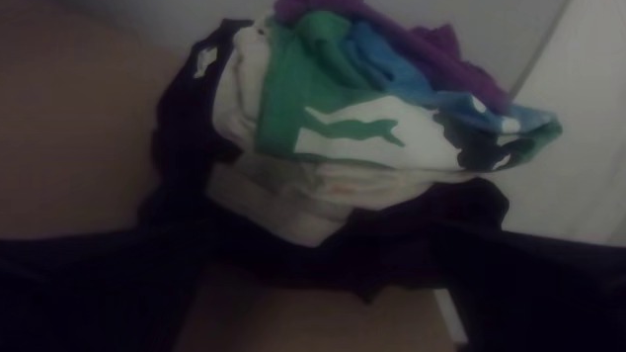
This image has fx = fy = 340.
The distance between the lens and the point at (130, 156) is 27.4 cm.
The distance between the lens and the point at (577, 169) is 82.7 cm.
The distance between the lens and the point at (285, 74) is 19.5 cm.
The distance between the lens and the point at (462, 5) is 57.9 cm.
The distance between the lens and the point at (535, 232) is 96.5 cm.
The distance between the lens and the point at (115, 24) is 56.8 cm.
